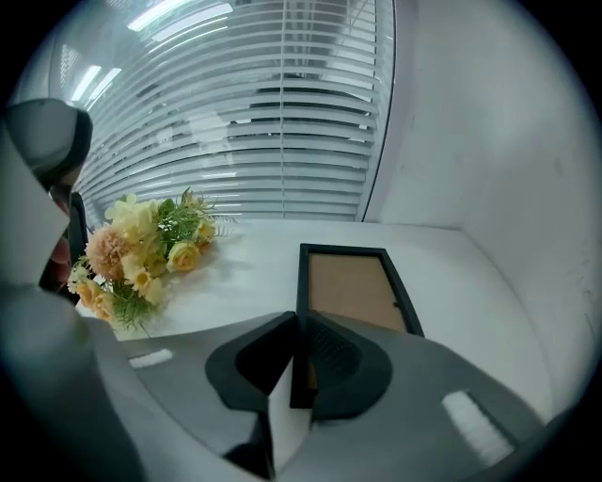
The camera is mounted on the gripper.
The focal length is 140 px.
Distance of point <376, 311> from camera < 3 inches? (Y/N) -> N.
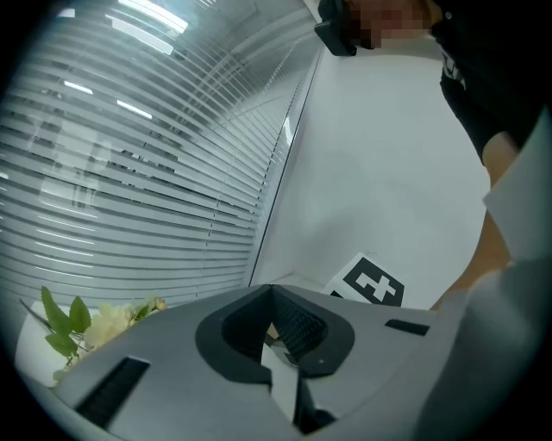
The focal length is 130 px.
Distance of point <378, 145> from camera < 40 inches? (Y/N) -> Y.
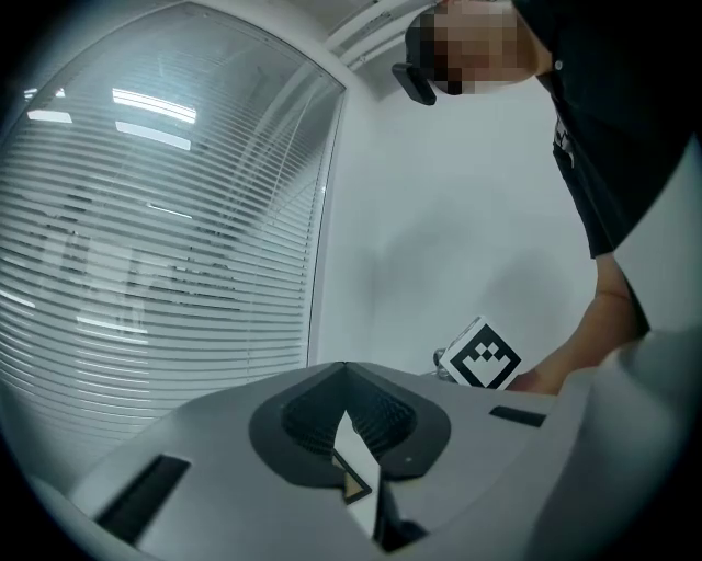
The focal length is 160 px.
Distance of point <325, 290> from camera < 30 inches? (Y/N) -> Y.
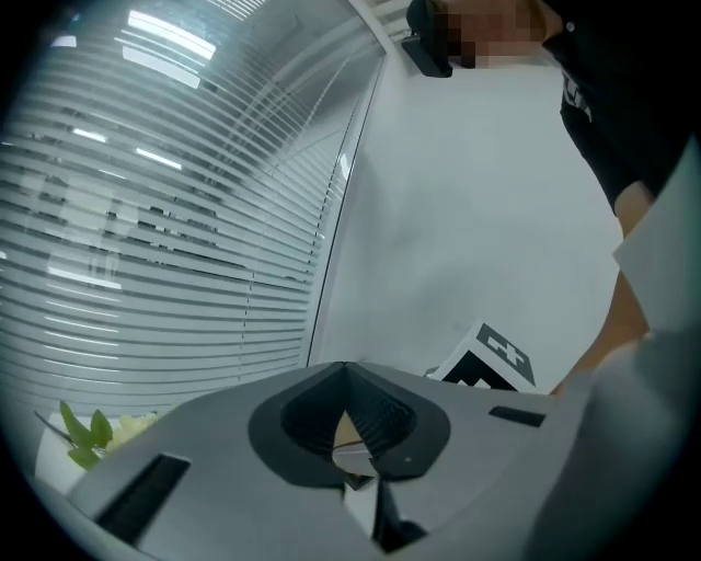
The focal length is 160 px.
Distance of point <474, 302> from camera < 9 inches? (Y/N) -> N.
